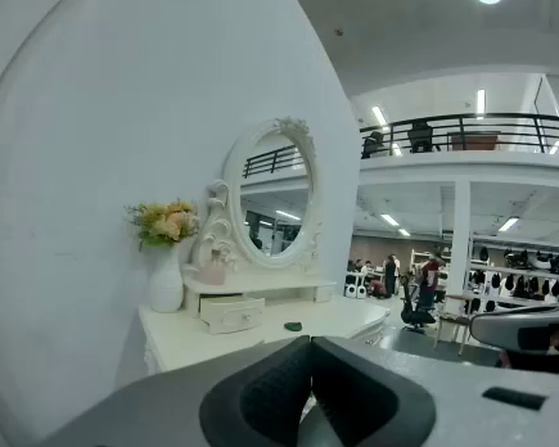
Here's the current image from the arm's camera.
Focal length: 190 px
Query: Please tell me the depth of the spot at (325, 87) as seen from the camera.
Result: 113.5 centimetres
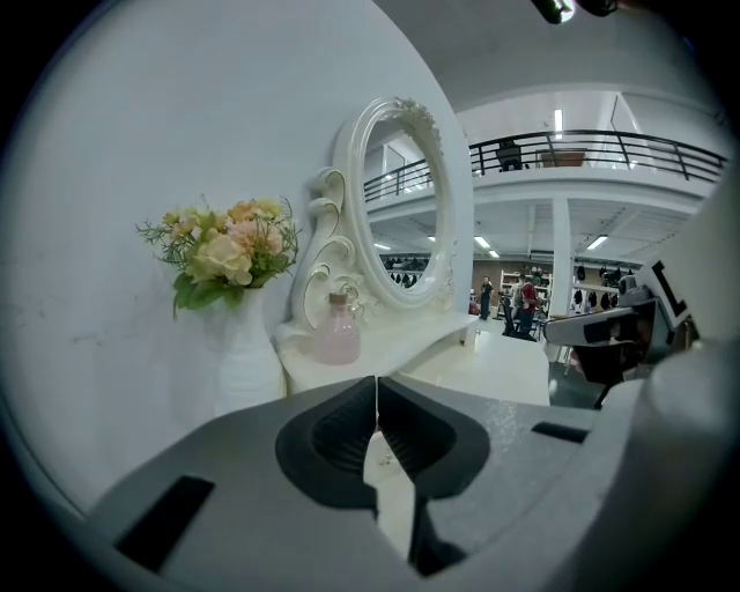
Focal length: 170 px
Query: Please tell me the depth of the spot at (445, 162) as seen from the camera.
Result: 57.5 centimetres
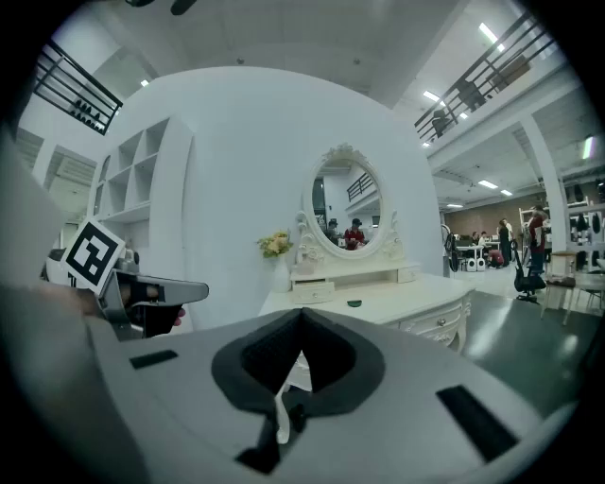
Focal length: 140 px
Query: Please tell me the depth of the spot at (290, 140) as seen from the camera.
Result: 82.3 centimetres
